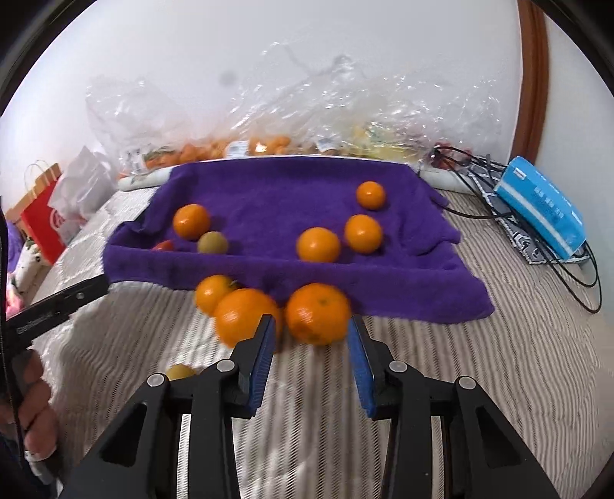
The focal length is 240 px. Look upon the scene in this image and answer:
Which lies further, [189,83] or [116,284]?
[189,83]

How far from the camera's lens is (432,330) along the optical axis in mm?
157

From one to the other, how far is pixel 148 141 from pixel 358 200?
427 millimetres

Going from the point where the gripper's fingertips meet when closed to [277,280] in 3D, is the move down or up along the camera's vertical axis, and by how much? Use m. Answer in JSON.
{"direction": "up", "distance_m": 0.023}

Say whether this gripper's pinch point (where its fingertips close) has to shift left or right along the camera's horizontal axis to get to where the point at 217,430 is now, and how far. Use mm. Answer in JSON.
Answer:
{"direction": "left", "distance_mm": 27}

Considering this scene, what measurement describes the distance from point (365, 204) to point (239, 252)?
145 mm

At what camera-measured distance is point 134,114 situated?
0.886 ft

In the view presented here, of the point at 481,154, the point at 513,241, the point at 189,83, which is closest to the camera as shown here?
the point at 513,241

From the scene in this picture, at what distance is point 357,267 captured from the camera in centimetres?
15.4

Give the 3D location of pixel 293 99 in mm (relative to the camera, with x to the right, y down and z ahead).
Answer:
(-33, -289, 350)

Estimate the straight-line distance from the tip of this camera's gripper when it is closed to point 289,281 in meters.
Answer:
0.044

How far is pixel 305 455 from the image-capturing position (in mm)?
101

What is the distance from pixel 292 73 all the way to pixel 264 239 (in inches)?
12.89

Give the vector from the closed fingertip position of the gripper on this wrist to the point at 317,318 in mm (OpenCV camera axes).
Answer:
(2, -2, 10)

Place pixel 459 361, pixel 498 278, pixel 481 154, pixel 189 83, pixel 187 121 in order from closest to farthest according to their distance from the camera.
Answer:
pixel 459 361 → pixel 498 278 → pixel 189 83 → pixel 187 121 → pixel 481 154

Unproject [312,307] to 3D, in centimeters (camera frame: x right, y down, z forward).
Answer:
(0.0, 2.8, 14.2)

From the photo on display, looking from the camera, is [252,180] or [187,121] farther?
[187,121]

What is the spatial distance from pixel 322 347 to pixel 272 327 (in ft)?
0.186

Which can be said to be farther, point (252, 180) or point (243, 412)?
point (252, 180)

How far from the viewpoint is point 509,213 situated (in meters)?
0.240

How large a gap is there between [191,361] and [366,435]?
12.8cm

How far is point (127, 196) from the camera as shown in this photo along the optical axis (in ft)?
1.165

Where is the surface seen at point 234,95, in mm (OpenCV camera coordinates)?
(-144, -309, 342)

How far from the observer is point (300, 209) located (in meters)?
0.266

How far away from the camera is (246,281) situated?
16.7 centimetres

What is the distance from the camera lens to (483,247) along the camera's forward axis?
221mm

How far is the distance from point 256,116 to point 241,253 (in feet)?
0.993
